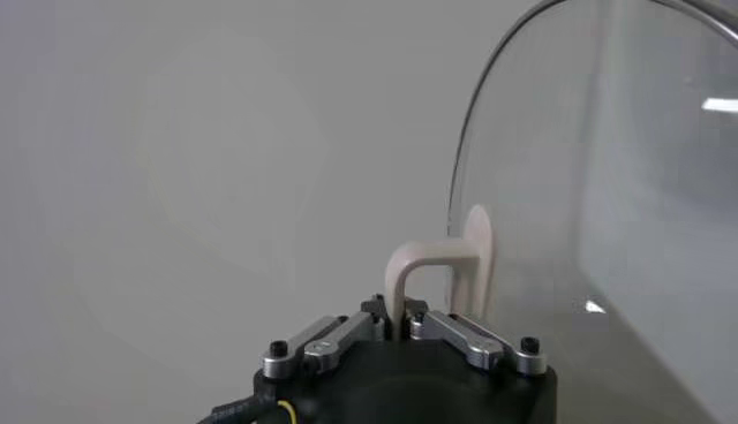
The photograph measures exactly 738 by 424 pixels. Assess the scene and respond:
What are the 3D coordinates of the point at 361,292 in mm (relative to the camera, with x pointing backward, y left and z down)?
(-685, 20, 138)

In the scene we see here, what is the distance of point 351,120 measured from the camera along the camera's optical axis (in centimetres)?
58.1

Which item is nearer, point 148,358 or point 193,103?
point 193,103

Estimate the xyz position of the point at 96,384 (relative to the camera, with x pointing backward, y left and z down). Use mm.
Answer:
(-824, 608, 371)

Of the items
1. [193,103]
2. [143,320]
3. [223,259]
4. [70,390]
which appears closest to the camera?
[193,103]

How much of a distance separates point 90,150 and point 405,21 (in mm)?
561

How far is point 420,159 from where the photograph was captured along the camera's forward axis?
23.35 inches

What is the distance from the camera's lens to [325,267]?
0.67 metres

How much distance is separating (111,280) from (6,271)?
0.737 feet

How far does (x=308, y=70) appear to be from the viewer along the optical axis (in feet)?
1.84

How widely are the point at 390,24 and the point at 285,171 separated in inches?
10.71

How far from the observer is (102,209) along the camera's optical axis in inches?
26.78

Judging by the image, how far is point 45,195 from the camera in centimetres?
68.4

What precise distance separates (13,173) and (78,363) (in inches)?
16.46

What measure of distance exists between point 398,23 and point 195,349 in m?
0.71

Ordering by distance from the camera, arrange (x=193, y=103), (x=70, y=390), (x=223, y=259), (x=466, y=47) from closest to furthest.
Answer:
(x=466, y=47) → (x=193, y=103) → (x=223, y=259) → (x=70, y=390)

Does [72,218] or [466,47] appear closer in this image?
[466,47]

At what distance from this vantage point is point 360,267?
0.67 meters

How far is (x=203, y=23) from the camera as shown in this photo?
1.808 ft

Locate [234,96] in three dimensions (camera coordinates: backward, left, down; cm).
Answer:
(-58.4, 21.4, -18.5)

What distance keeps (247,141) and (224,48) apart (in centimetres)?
13.8

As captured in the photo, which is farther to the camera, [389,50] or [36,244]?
[36,244]

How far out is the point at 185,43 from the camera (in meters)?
0.56
